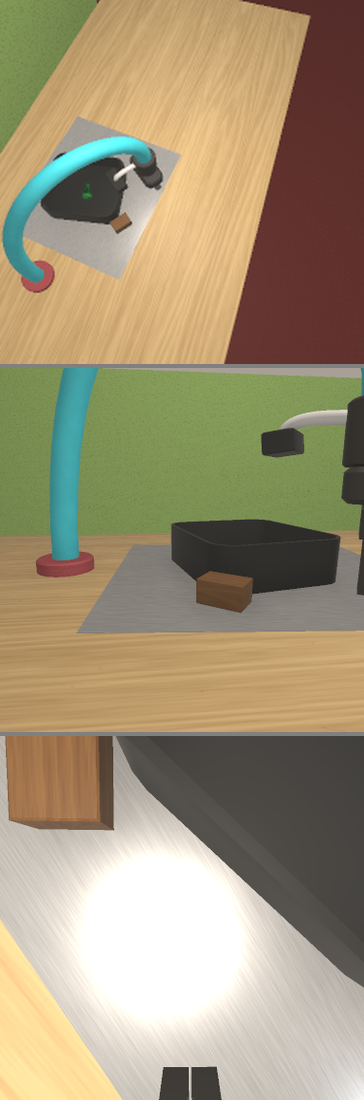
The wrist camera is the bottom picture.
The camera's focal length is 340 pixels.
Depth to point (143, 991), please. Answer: The depth at point (143, 991) is 7.0 inches.
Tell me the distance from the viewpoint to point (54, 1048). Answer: The z-distance from the camera to point (54, 1048) is 7.1 inches.
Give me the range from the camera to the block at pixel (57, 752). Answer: The estimated depth of the block at pixel (57, 752) from the camera is 5.1 inches.
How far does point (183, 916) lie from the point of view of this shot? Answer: The photo places point (183, 916) at a depth of 6.8 inches.
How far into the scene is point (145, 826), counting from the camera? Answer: In camera coordinates, point (145, 826) has a depth of 6.5 inches.
